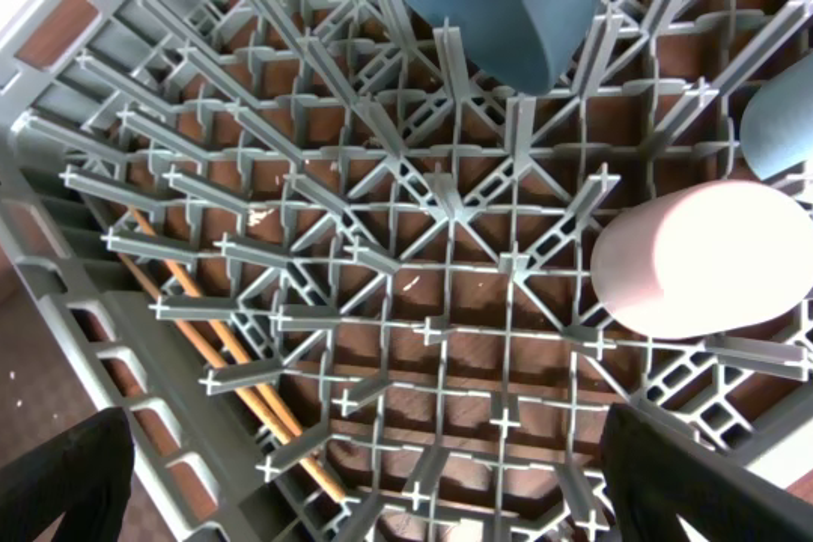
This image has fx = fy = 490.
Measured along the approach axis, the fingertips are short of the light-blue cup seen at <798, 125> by 6.2 in.
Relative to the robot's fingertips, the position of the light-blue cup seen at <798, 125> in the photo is higher.
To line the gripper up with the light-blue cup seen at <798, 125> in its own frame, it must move 1.5 in up.
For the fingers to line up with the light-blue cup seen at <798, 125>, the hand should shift 7.7 in to the right.
